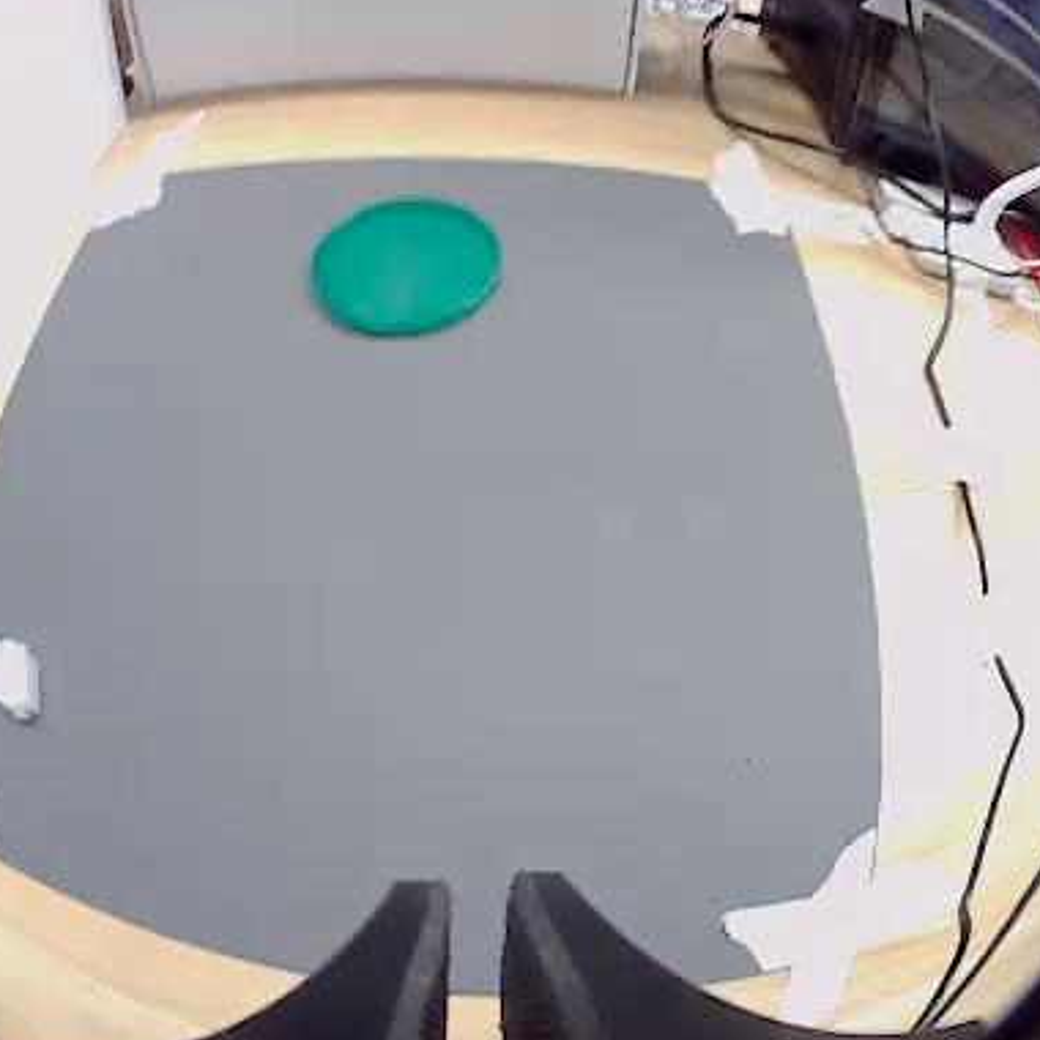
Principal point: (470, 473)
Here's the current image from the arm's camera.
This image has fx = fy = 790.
**What is the 3D position of the green lid relative to the camera, given as x, y, z in millimetres with axes x right, y down, z forward?**
(-30, -93, 341)

